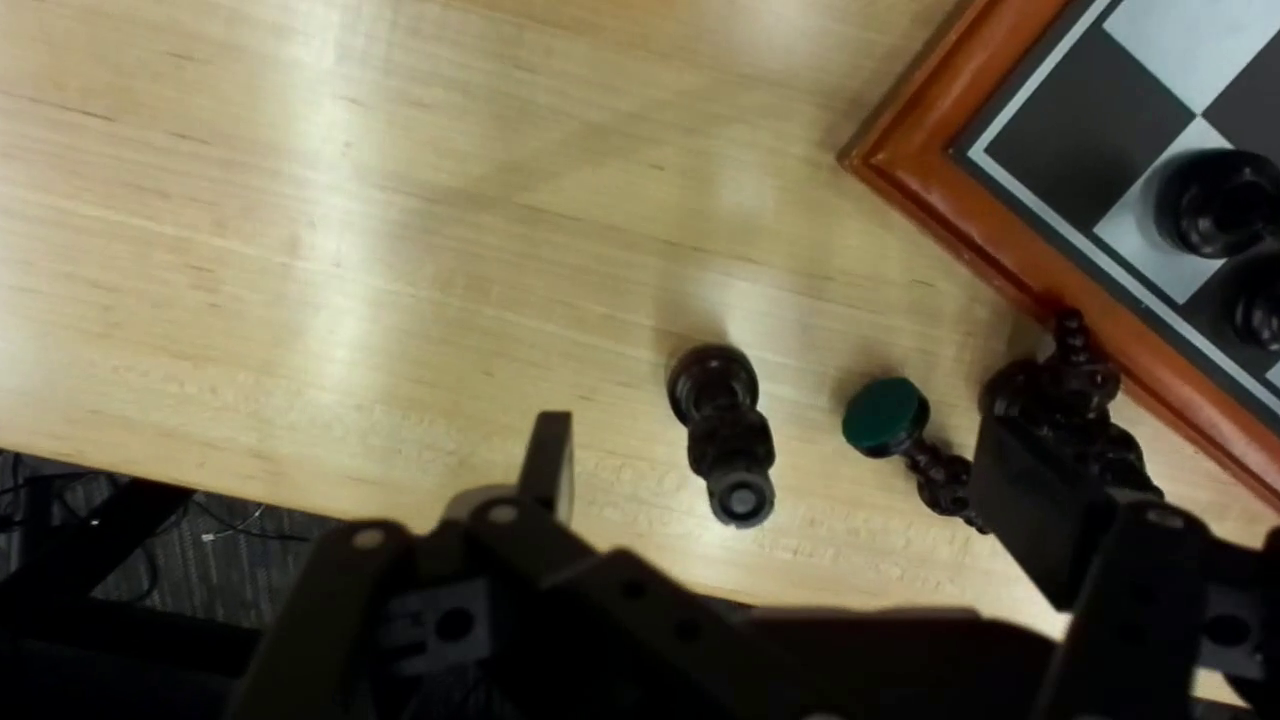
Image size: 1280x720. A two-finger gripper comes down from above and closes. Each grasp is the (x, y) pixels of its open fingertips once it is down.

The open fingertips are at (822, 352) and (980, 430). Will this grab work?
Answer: No

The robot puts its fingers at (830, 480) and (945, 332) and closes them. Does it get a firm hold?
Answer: Yes

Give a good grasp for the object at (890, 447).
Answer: [[840, 343], [909, 467]]

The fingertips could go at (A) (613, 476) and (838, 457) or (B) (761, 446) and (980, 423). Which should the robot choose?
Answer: A

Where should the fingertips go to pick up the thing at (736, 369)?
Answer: [[614, 453], [835, 426]]

